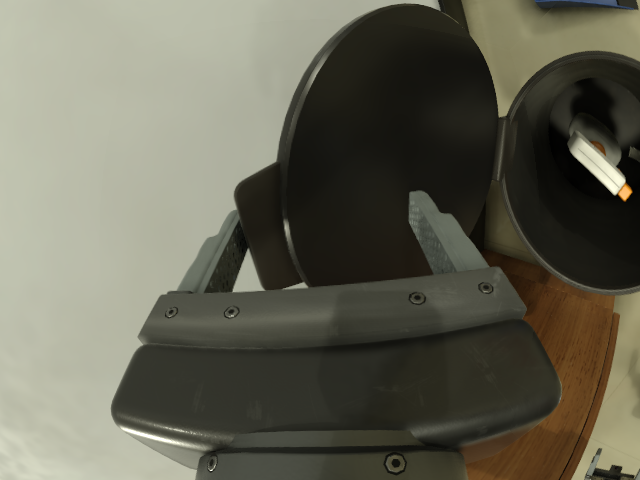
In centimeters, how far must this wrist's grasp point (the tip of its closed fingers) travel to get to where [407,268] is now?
10.3

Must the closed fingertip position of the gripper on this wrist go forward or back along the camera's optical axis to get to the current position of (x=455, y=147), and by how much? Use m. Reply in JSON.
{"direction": "forward", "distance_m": 0.037}

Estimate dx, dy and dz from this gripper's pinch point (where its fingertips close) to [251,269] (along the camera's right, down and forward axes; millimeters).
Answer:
(-82, 49, 148)

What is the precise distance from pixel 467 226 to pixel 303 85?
0.751 ft

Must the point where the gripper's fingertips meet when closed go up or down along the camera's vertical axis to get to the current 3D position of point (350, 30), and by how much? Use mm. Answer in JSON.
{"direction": "up", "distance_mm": 90}

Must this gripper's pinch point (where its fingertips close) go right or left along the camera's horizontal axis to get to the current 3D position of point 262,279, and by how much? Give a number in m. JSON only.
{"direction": "left", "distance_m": 0.037}

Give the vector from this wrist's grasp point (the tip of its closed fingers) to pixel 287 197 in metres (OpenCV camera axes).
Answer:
(-0.021, -0.006, -0.026)

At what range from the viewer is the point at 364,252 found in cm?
18.8

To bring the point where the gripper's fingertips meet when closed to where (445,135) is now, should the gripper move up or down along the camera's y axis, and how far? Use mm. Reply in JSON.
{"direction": "up", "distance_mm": 63}

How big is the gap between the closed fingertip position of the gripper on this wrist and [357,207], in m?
0.019

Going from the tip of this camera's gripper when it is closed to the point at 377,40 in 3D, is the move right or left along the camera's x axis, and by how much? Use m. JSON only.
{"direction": "right", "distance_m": 0.026}

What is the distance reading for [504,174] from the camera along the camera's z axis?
257 millimetres

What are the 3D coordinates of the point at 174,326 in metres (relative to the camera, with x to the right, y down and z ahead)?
(-0.042, 0.025, 0.070)

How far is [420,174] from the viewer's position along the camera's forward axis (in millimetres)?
188

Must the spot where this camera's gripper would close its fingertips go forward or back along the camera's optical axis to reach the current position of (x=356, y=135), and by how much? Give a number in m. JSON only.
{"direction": "back", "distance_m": 0.020}

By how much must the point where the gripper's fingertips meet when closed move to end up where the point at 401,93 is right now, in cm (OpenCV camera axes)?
(4.4, -7.3, -1.6)

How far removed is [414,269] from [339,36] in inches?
7.54

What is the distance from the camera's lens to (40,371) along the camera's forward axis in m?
0.175

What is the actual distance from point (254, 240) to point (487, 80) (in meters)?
0.238

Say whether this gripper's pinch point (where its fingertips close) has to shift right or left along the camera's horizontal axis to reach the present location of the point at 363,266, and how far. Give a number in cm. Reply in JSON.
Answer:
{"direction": "right", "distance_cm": 2.6}
